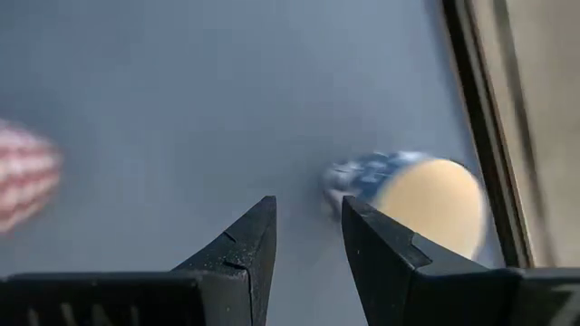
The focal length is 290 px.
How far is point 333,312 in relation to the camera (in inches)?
11.04

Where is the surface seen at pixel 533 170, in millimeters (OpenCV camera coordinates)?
(259, 6, 312)

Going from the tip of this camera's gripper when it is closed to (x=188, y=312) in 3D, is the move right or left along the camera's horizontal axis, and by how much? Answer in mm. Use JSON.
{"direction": "left", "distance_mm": 22}

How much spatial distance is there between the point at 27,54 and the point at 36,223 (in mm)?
112

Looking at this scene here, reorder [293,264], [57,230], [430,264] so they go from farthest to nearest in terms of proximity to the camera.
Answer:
[293,264] → [57,230] → [430,264]

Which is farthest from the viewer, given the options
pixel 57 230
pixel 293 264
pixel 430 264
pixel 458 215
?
pixel 293 264

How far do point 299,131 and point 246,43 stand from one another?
0.081m

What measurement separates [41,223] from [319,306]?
231 millimetres

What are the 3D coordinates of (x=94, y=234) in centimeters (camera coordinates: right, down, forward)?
(-14.2, 5.1, 21.2)

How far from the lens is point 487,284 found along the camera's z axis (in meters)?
0.042

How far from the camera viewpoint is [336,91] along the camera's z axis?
0.827 ft

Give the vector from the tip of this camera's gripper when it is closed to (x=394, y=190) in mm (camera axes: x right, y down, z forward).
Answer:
(42, -6, 40)

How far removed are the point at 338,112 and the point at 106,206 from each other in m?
0.195

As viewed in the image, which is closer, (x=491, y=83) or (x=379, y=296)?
(x=379, y=296)

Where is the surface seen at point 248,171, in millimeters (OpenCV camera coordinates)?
(-34, 5, 239)

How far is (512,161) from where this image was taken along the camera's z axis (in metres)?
0.301

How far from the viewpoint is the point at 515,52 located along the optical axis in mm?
285

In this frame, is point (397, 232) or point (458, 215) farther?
point (458, 215)

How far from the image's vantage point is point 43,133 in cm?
19.6

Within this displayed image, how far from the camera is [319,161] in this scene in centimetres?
25.6

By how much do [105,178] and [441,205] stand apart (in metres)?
0.222

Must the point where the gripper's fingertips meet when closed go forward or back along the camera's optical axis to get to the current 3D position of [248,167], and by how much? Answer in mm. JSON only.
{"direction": "forward", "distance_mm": 130}

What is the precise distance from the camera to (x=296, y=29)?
236 millimetres

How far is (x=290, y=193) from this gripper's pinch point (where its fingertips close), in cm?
14.3

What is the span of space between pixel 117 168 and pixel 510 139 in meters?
0.359

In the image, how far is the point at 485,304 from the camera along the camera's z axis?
0.043 meters
